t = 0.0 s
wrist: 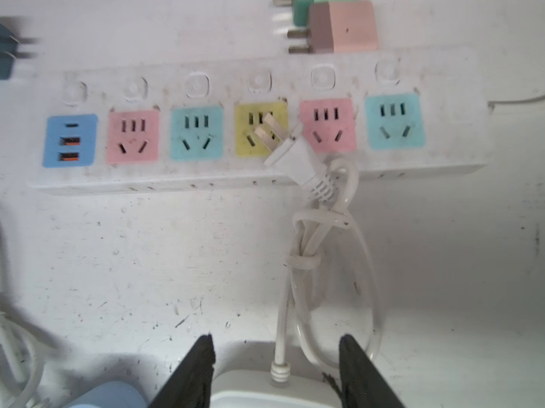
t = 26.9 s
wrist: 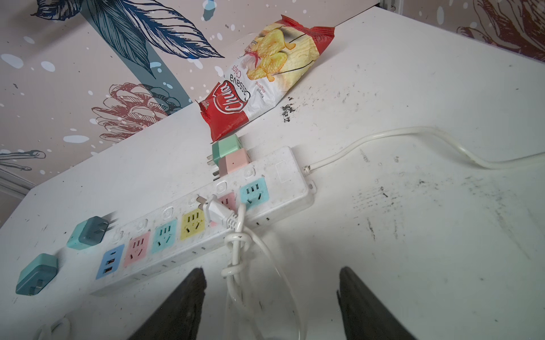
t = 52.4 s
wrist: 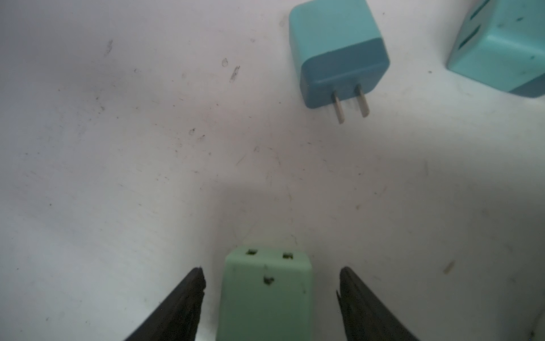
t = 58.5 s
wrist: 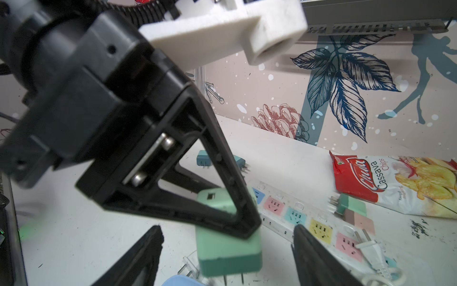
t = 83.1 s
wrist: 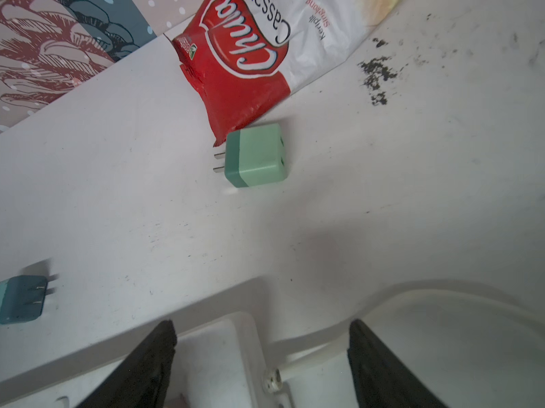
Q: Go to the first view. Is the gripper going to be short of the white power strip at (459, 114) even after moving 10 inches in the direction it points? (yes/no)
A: No.
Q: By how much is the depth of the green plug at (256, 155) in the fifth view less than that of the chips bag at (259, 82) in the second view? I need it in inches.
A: 7.1 inches.
